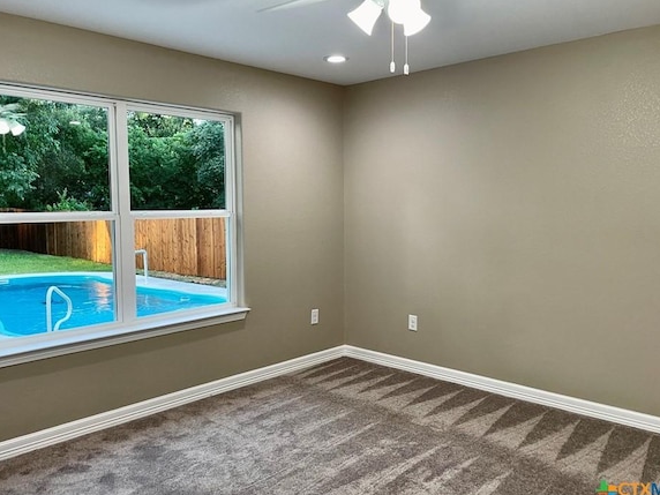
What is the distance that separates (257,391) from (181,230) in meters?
1.28

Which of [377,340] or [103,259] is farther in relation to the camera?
[377,340]

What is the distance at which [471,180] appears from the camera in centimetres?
385

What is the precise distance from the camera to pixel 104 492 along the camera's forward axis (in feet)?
8.31

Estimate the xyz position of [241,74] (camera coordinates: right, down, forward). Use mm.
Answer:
(-645, -1266, 3870)

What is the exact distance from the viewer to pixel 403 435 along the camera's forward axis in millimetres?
3113

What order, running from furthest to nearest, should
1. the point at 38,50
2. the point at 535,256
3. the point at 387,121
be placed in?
the point at 387,121 > the point at 535,256 > the point at 38,50

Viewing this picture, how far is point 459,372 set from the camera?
4.01 meters

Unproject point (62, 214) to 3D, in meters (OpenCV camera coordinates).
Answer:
(-1.58, -0.20, 3.14)

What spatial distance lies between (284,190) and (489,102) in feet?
5.47

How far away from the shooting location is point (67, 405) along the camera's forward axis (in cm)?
312

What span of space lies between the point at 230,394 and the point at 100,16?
8.33 ft

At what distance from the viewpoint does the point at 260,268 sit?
13.4 feet

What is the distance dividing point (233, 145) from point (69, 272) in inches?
57.1

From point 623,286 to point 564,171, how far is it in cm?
79

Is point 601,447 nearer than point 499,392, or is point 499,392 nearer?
point 601,447

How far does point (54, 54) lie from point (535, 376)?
3582 mm

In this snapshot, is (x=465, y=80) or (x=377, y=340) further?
(x=377, y=340)

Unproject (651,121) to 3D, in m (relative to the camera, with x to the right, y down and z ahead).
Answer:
(1.85, -0.72, 3.05)

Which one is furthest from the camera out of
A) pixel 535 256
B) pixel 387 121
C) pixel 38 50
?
pixel 387 121

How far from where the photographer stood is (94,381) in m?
3.23

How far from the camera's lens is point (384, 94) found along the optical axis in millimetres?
4303

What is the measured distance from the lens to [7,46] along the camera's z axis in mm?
2784
